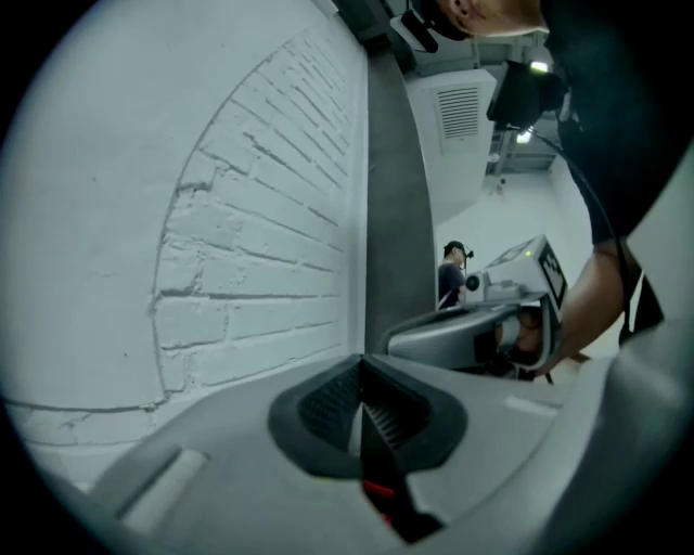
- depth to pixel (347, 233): 46 centimeters
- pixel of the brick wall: (261, 259)
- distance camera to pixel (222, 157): 17 centimeters
